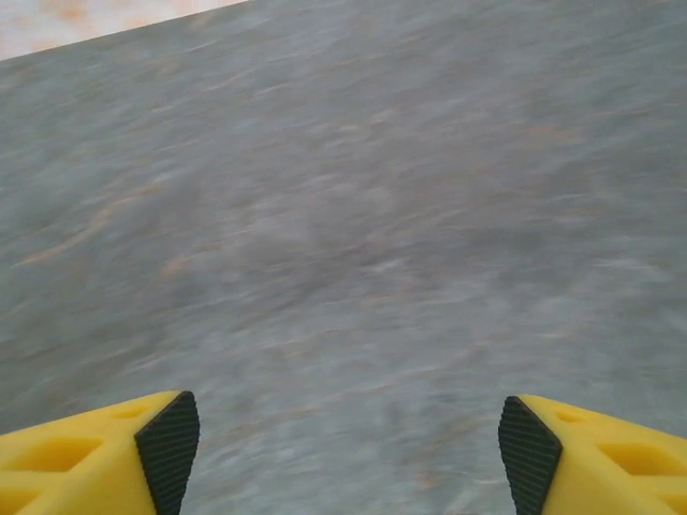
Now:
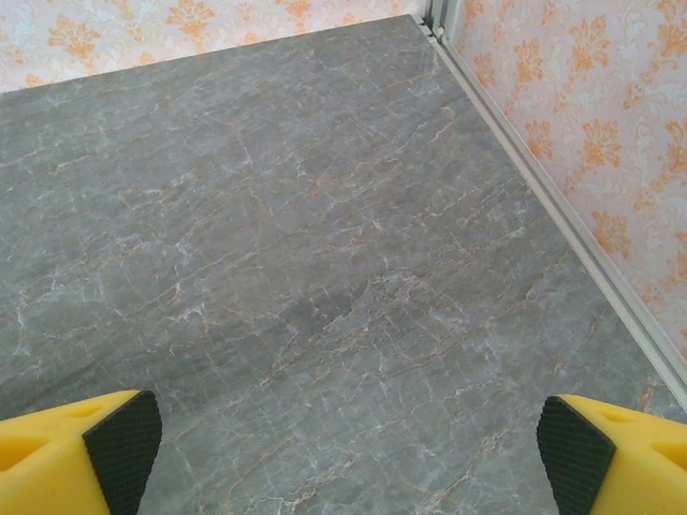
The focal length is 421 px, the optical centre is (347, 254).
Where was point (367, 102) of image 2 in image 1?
[608, 30]
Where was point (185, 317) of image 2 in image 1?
[382, 269]
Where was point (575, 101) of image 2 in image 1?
out of view
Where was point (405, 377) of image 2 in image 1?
[624, 382]
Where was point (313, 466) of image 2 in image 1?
hidden
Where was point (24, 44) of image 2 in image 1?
out of view
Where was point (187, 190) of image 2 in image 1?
[386, 129]
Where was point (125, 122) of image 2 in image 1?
[322, 46]
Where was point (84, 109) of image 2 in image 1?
[281, 30]
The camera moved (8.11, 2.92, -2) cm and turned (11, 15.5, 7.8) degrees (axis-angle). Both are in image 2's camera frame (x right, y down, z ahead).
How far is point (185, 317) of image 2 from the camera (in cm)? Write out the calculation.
In image 1: (382, 269)
Lens distortion: small
Without the rotation = (382, 269) rotated by (-11, -15.5, -7.8) degrees = (274, 355)
Shift in x = 274 - 185 = 89 px
Pixels from centre = 274 - 347 = -73 px
Depth = (focal length * move right - pixels from centre * move ahead) / shift = (421 * 8.11 - (-73) * (-2)) / 89 = (3414.31 - 146) / 89 = 3268.31 / 89 = 36.7 cm
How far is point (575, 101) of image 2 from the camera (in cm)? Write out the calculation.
In image 1: out of view, so can't triangulate
Depth by eye: about 43.6 cm
